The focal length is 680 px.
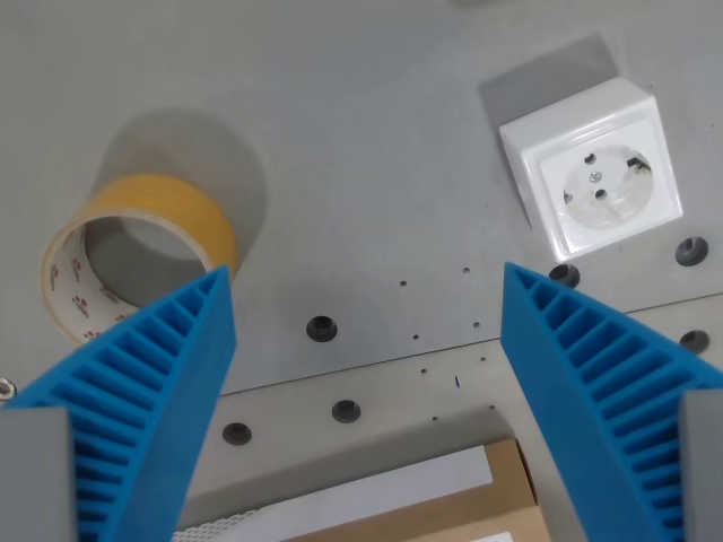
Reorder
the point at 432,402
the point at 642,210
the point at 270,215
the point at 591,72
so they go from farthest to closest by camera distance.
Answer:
the point at 432,402 > the point at 270,215 > the point at 591,72 > the point at 642,210

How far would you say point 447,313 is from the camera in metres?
0.394

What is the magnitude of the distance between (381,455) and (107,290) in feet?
0.641

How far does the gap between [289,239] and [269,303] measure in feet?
0.136

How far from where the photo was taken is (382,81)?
0.335 meters

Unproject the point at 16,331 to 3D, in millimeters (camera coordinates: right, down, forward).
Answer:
(-199, 30, 392)

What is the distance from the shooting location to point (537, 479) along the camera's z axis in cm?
44.8

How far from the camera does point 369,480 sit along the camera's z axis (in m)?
0.440

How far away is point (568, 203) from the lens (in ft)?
1.039

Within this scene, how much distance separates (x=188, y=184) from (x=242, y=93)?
0.056 m

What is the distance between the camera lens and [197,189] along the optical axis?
356 millimetres

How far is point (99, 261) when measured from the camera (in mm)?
376

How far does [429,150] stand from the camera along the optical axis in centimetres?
35.1

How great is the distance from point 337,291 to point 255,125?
0.102 m

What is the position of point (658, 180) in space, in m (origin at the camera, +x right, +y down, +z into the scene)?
(0.131, -0.044, 0.307)

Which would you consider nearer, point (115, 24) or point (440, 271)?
point (115, 24)

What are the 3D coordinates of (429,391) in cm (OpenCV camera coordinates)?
(4.0, 6.9, 41.8)

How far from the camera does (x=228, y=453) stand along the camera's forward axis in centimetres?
43.7

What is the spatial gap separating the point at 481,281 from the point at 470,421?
9.8 centimetres

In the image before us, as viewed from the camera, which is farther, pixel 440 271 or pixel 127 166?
pixel 440 271

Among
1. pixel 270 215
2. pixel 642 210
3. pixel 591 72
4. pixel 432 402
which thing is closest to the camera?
pixel 642 210

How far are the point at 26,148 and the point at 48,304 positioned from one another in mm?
82

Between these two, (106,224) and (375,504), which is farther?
(375,504)
